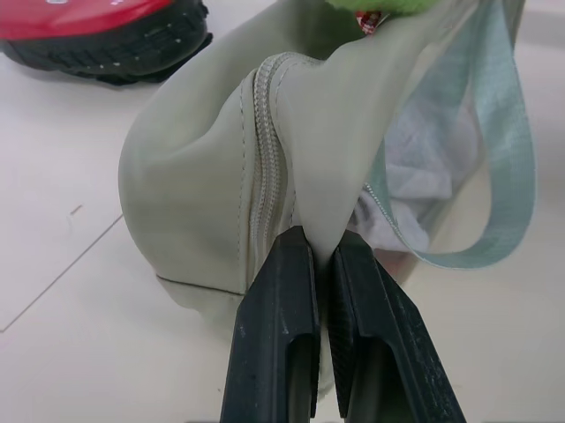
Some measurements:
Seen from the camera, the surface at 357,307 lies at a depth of 6.4 cm.
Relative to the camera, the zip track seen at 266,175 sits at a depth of 9.8 cm.
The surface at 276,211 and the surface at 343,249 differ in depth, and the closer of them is the surface at 343,249.
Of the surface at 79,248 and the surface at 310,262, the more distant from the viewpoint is the surface at 79,248.
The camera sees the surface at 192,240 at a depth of 11.9 cm.
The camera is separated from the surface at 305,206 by 8.4 cm.
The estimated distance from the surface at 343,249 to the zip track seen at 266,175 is 3.3 cm.
